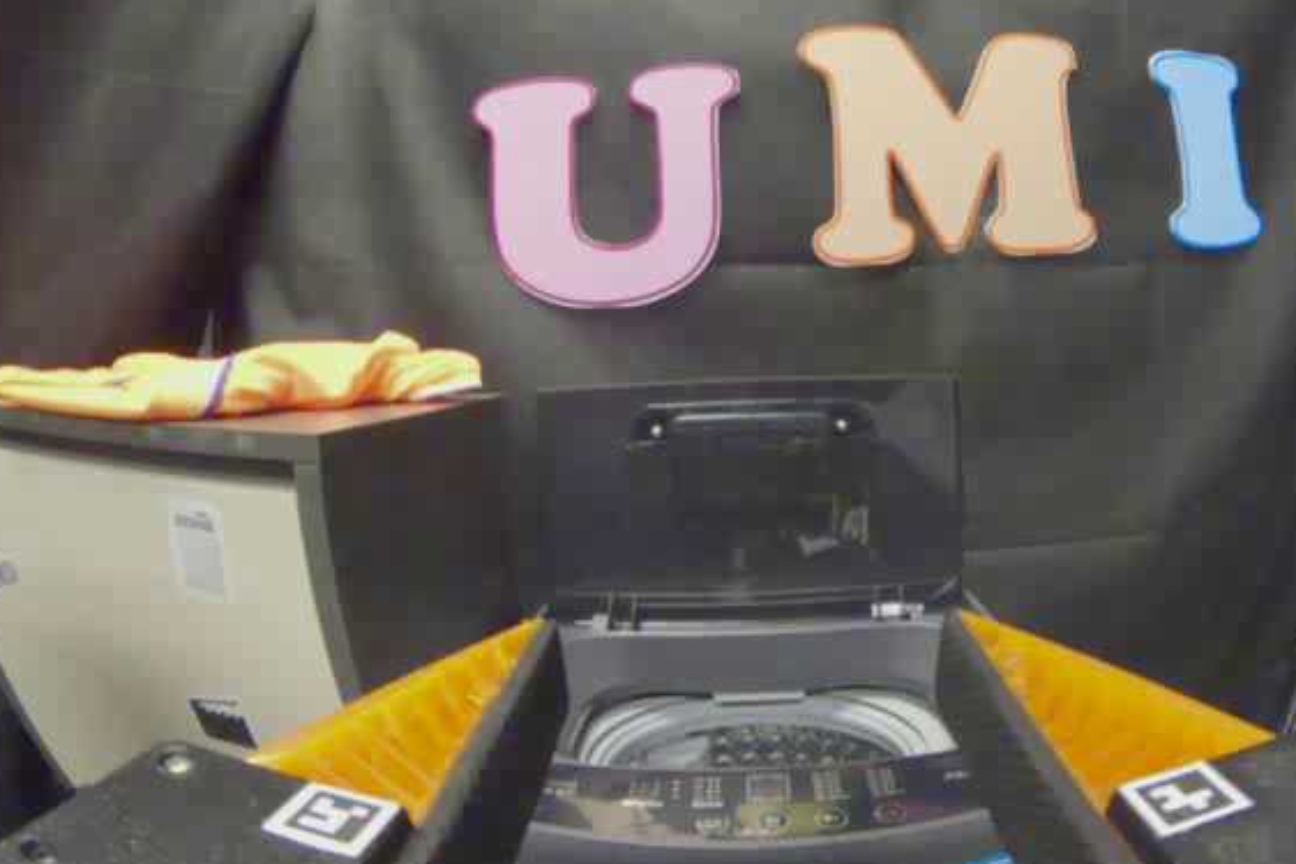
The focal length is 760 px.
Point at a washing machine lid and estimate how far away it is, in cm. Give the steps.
Location: (755, 494)
Edges: (546, 501), (961, 494)
Apparent size = sqrt((961 - 546)**2 + (501 - 494)**2) = 415 px
Actual size ~ 33.4 cm
Distance from the camera = focal length * actual size / apparent size = 760 * 33.4 / 415 = 61.2 cm
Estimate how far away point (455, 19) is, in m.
0.816
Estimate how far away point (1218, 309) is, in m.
0.835
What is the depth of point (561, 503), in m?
0.564
